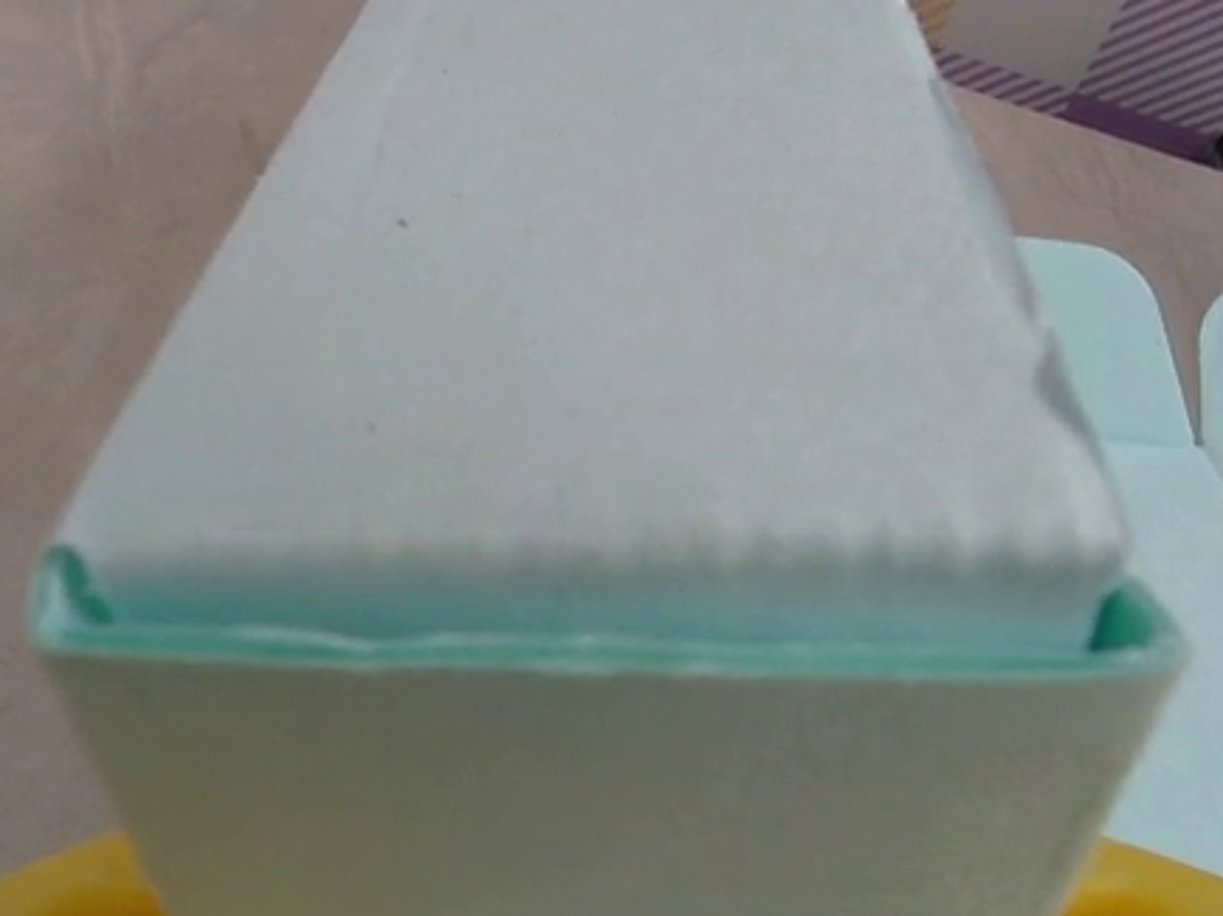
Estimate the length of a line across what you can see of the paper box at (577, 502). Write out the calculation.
Actual size ≈ 4.6 cm
Endpoints: (80, 720), (1036, 303)
Apparent size = √((1036 − 80)² + (720 − 303)²) = 1043 px
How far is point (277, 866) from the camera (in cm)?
4.8
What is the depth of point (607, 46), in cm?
7.4
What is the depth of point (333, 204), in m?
0.06
